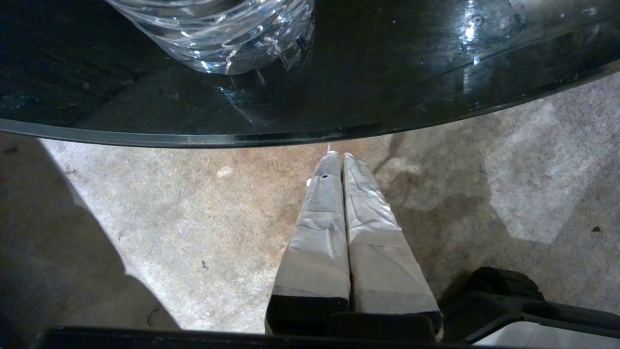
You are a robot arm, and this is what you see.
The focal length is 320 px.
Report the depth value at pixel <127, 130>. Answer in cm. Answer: 12.1 centimetres
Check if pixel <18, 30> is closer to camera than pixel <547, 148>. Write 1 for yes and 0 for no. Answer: 1
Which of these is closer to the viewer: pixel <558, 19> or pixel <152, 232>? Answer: pixel <558, 19>
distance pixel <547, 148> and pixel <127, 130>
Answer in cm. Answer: 67.3 centimetres
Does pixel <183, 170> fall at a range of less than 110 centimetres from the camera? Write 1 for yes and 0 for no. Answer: 1
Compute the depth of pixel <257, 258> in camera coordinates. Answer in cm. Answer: 56.4 centimetres
